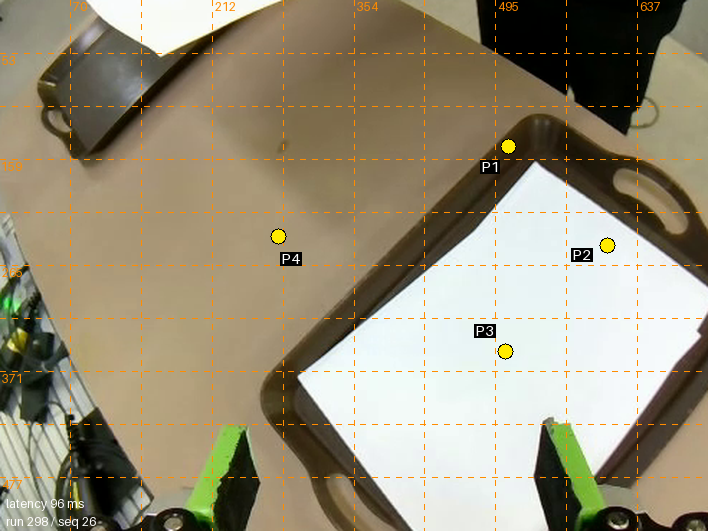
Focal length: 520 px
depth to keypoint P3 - 43.8cm
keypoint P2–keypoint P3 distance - 13.9cm
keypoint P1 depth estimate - 48.2cm
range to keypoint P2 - 44.2cm
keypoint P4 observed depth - 54.1cm
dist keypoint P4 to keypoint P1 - 25.1cm
